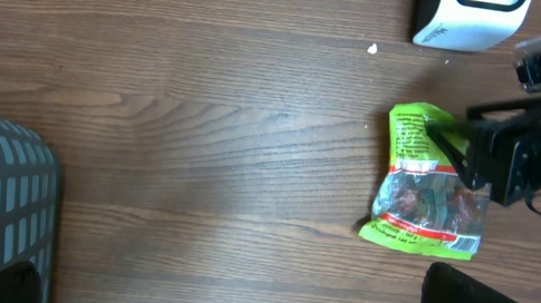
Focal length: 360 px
Question: How far off are the gripper fingertips from the packet? No need to be exact.
Answer: 14 in

